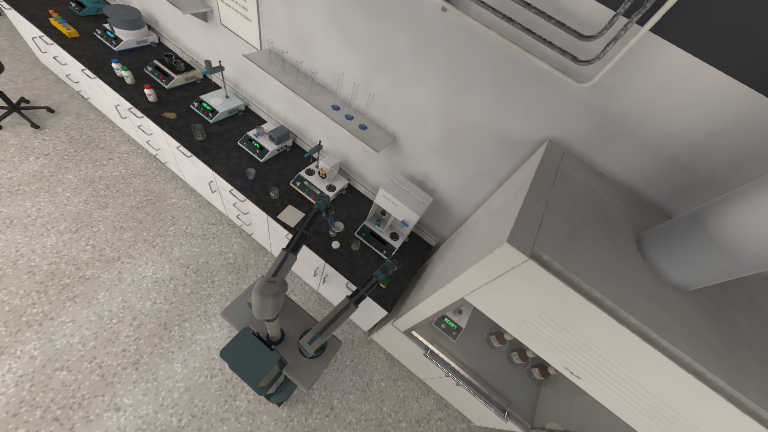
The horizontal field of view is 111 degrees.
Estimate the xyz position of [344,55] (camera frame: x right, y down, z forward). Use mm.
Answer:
(-251, -1022, 1715)

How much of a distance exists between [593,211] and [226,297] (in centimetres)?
275.2

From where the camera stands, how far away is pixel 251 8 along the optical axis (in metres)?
1.886

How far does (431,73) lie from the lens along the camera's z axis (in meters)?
1.484

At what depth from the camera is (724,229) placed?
84.5 centimetres

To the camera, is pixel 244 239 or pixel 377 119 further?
pixel 244 239

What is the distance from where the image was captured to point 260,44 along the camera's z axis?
80.58 inches

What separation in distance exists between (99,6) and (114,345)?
10.398ft

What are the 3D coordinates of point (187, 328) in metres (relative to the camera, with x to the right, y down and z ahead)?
(-1.629, 0.932, 2.232)

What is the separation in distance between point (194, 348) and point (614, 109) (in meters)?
3.115

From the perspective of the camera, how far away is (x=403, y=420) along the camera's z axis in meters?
2.313

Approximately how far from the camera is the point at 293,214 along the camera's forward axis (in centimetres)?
208.4

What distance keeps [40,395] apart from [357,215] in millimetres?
2451

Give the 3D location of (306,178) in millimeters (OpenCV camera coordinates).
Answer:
(-635, -307, 2208)

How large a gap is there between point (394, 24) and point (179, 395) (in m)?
2.888

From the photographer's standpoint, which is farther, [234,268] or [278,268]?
[234,268]

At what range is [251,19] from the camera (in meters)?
1.946

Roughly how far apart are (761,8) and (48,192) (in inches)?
180.46

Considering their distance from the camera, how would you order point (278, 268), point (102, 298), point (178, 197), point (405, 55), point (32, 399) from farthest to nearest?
point (178, 197), point (102, 298), point (32, 399), point (405, 55), point (278, 268)

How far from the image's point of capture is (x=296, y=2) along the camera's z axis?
167.5cm

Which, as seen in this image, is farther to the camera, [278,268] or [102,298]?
[102,298]

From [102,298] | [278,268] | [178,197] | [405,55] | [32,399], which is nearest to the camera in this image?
[278,268]

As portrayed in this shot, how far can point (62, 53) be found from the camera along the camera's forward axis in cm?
248.6
